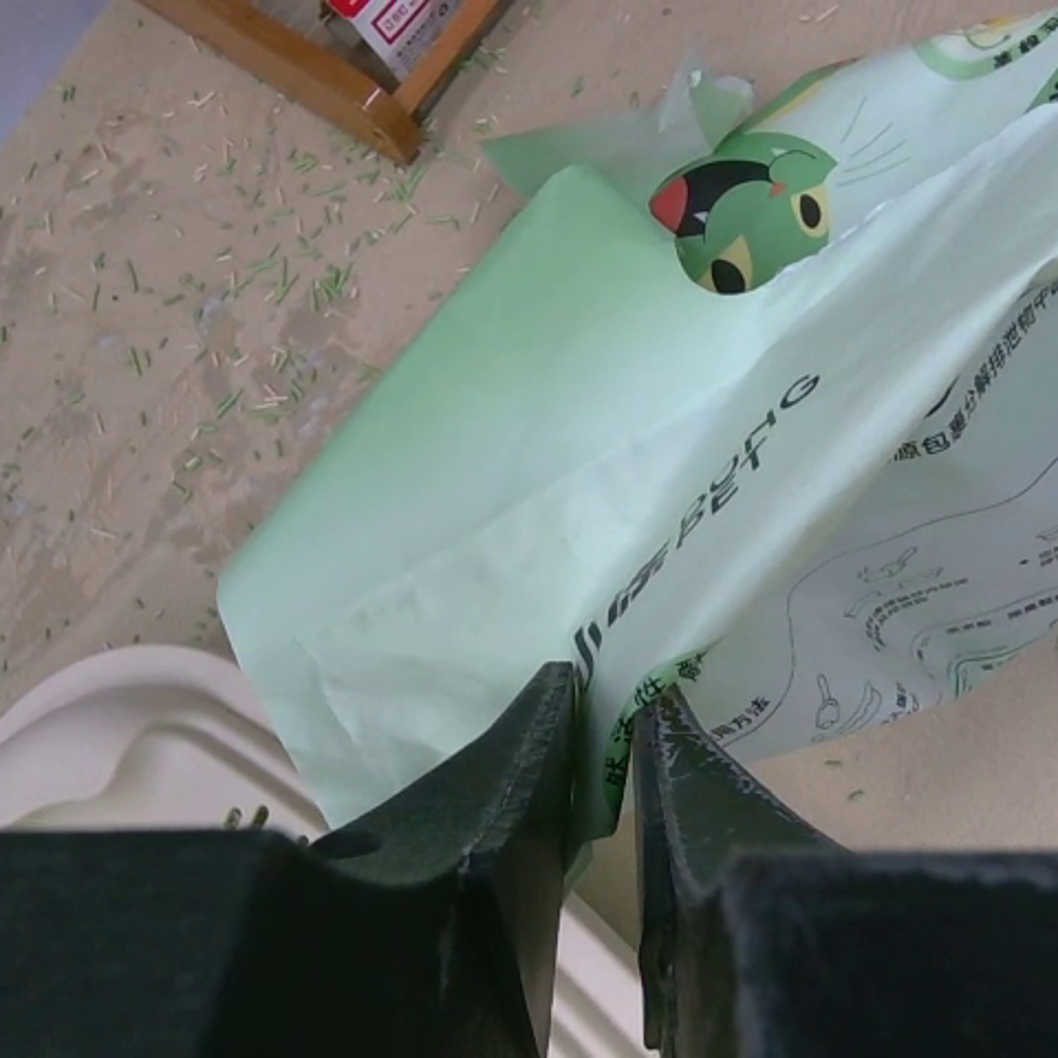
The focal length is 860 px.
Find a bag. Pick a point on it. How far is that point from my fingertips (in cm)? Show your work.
Where the fingertips would meet: pixel (604, 681), depth ≈ 14.8 cm
Bag: pixel (810, 497), depth ≈ 12.6 cm
Ahead = object depth - fingertip depth = 12.6 - 14.8 = -2.2 cm
Right of the fingertips ≈ 3.1 cm
Down from the fingertips ≈ -3.1 cm
Total distance = √(ahead² + right² + down²) = √((-2.2)² + 3.1² + (-3.1)²) = 4.9 cm
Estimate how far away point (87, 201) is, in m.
0.366
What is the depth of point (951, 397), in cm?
14.3
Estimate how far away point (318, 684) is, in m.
0.169
